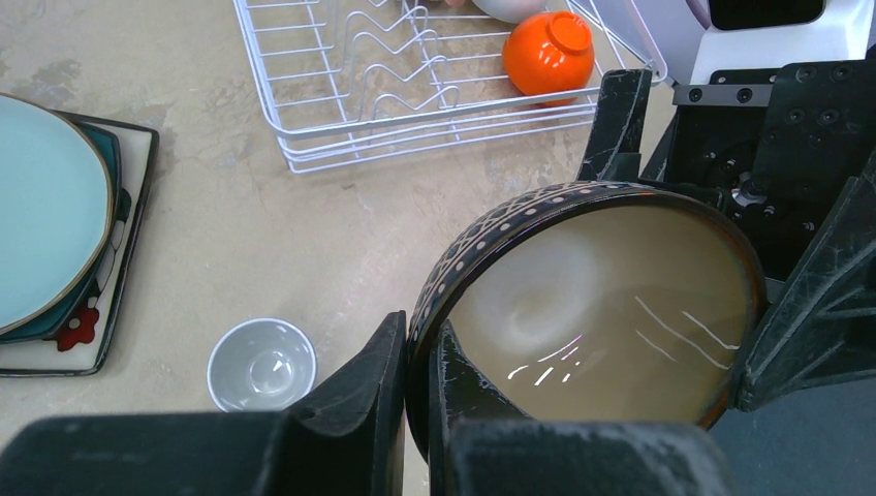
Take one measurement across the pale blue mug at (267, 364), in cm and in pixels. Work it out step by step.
True size ≈ 6.9 cm
Opposite edges: (206, 366), (316, 363)
Size in pixels = √((316 − 206)² + (366 − 363)²) = 110 px
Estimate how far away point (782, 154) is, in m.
0.174
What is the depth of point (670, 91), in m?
0.632
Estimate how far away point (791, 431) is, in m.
0.501
